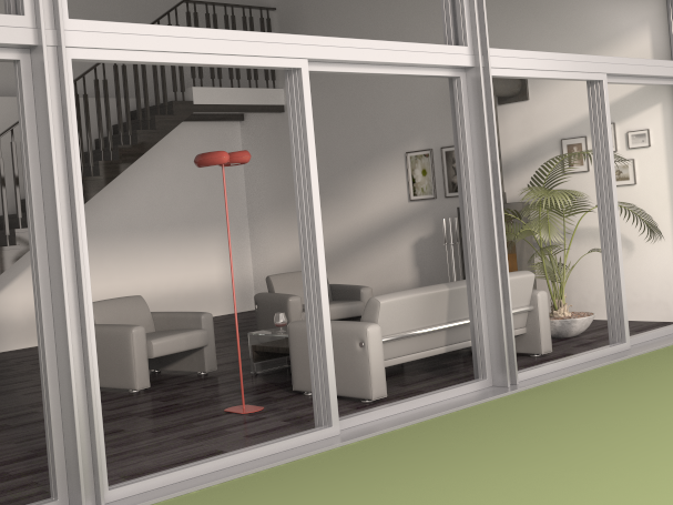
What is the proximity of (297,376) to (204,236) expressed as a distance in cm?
649

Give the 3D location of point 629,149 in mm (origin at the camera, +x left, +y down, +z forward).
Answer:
(-2811, -997, 9602)

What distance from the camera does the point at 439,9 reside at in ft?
36.4

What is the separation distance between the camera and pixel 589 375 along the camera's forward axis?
7.13 meters

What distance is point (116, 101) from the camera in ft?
37.4

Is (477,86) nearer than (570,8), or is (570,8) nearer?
(477,86)

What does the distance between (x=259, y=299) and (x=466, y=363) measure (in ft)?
8.72

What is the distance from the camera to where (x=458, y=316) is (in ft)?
24.3

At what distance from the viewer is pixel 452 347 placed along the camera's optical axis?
24.5 ft

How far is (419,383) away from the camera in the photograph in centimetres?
733

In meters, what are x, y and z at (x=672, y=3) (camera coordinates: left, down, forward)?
(-3.03, -2.25, 8.98)

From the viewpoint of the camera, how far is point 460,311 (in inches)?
292

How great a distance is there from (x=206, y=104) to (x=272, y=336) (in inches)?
185

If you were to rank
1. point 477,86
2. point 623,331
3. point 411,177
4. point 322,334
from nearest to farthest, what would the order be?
1. point 322,334
2. point 477,86
3. point 623,331
4. point 411,177

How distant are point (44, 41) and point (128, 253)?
27.1ft

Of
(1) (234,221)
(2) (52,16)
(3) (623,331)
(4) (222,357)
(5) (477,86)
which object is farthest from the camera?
(1) (234,221)

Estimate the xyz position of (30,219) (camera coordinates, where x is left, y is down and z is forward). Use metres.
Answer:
(1.45, -0.16, 4.59)

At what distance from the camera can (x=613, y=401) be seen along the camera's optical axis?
6236mm

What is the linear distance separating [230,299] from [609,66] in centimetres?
715

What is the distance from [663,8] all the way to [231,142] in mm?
6446

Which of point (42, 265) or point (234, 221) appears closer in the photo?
point (42, 265)

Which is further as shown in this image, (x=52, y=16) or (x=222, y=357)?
(x=222, y=357)

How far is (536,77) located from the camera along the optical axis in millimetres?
7248
